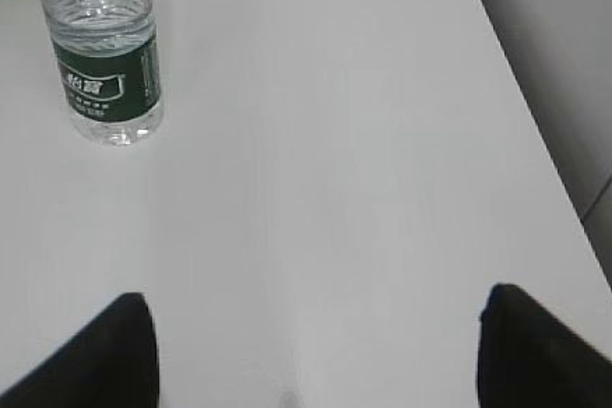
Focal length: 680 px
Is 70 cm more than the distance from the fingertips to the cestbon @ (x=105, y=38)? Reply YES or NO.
YES
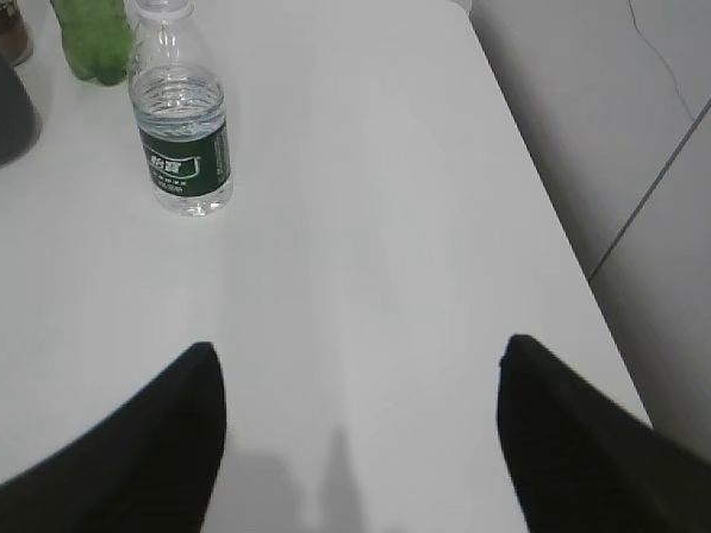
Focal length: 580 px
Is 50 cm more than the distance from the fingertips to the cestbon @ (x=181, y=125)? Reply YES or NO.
YES
